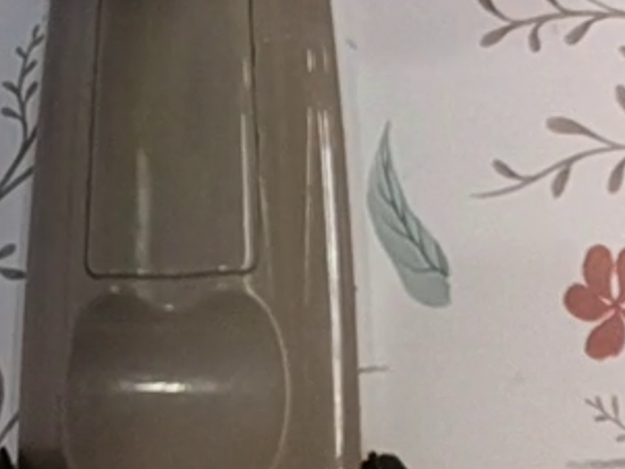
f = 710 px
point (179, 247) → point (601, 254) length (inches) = 3
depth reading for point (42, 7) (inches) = 5
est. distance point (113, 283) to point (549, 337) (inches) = 3
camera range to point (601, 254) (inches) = 5
